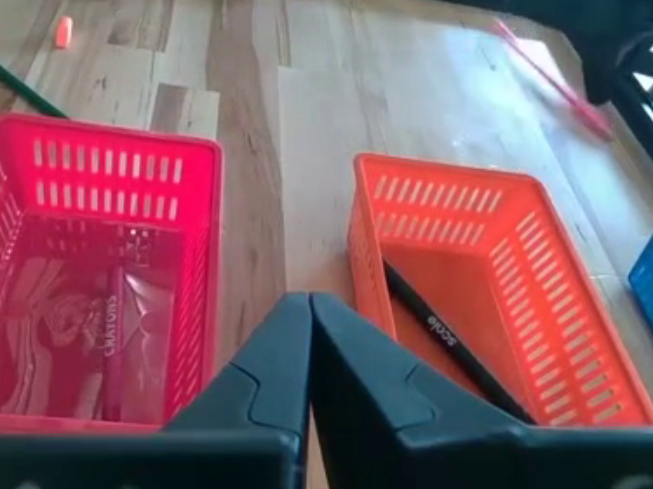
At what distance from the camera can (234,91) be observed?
1.334ft

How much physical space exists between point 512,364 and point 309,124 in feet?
0.68

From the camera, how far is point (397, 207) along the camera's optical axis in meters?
0.33

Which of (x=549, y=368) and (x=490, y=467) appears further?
(x=549, y=368)

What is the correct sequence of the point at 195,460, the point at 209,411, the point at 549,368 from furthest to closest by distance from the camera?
the point at 549,368 > the point at 209,411 > the point at 195,460

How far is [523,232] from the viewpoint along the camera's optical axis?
13.32 inches

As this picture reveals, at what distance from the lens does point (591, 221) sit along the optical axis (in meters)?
0.42

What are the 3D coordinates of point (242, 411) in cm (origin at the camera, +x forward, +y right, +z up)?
(6.2, -0.9, -1.8)

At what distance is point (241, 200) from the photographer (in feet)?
1.12

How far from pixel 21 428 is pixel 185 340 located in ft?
0.30

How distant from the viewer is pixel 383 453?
0.06 metres

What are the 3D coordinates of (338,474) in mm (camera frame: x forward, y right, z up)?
(83, 1, -33)

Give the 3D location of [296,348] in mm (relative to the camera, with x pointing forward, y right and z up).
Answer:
(79, -4, -14)

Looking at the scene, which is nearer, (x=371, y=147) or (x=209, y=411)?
(x=209, y=411)

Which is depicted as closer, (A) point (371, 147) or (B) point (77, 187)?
(B) point (77, 187)

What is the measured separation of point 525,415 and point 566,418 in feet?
0.06

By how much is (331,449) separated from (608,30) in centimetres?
43.8

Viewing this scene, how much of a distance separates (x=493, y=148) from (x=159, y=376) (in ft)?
1.03

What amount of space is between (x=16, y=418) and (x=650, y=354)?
340 millimetres

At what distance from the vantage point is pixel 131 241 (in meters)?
0.29

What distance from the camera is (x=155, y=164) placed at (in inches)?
10.96

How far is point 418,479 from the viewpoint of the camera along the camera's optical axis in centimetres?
5.4

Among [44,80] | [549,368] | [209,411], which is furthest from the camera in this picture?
[44,80]
